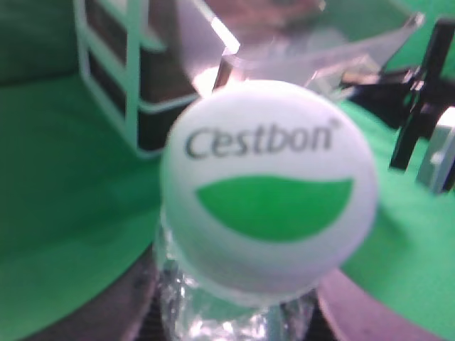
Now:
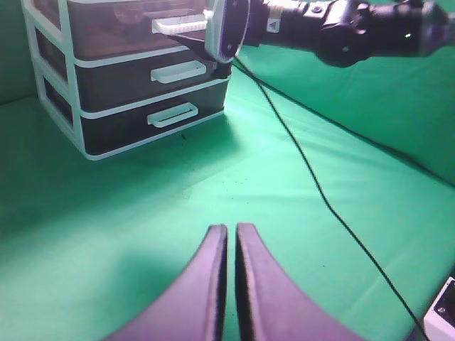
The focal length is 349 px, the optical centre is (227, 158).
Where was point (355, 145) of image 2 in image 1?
hidden
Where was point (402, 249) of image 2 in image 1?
out of view
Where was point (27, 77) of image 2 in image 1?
[67, 50]
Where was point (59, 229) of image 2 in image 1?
[96, 238]
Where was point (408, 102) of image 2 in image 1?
out of view
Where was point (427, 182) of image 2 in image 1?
out of view
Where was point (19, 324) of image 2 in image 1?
out of view
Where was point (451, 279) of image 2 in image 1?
out of view
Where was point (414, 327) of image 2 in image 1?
out of view
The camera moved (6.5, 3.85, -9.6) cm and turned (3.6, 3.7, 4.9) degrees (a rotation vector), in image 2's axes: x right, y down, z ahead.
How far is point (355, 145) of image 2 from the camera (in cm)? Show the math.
Same point in image 1: hidden, so can't triangulate
Depth ≈ 82.6 cm
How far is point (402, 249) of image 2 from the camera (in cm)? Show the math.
Same point in image 1: out of view, so can't triangulate
Depth ≈ 60.6 cm
